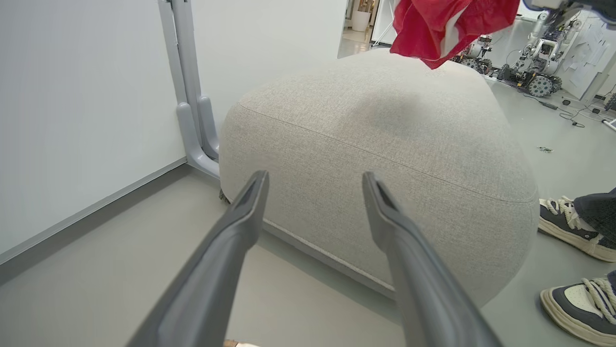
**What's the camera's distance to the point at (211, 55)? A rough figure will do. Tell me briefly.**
Around 645 millimeters.

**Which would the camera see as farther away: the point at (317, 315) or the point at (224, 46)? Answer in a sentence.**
The point at (224, 46) is further away.

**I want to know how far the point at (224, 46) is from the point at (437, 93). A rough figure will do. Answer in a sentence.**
It's about 577 millimeters.

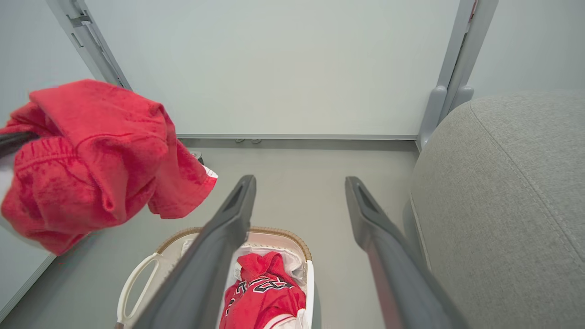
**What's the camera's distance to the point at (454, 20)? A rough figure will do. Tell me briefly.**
Around 495 millimeters.

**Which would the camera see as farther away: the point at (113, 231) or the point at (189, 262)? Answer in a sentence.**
The point at (113, 231) is further away.

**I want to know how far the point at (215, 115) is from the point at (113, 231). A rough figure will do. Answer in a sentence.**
It's about 472 millimeters.

